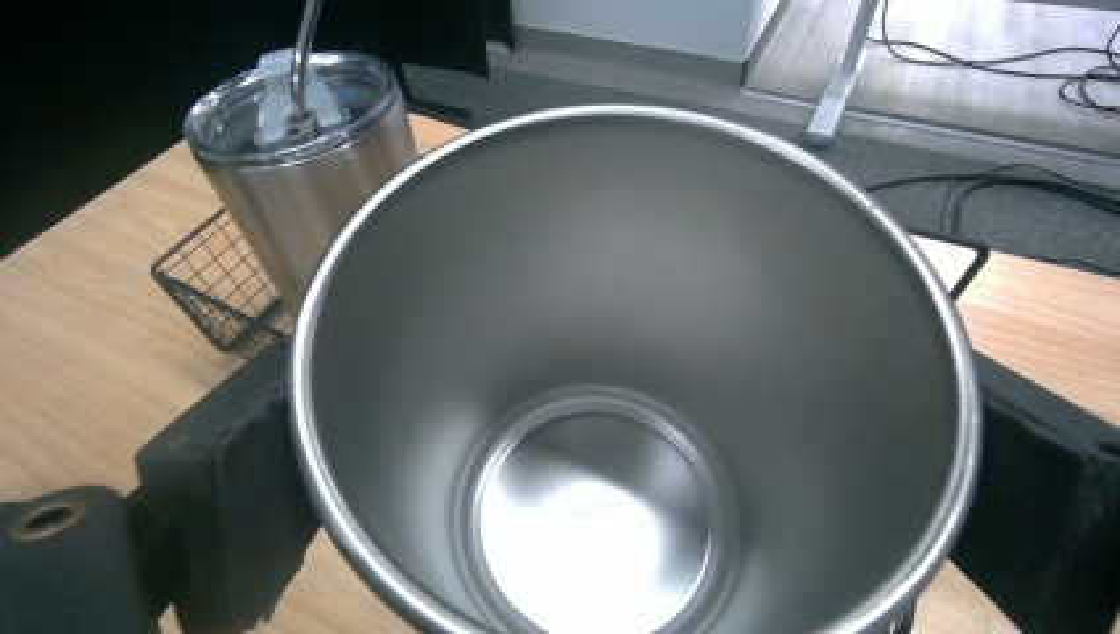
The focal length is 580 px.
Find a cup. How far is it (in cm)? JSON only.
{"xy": [635, 371], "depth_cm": 11.4}
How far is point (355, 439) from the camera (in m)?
0.077
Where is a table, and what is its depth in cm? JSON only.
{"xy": [83, 318], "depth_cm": 39.9}
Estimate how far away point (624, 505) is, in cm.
10.6
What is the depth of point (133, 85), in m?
0.844
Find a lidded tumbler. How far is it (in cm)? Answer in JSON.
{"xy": [299, 159], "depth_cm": 21.4}
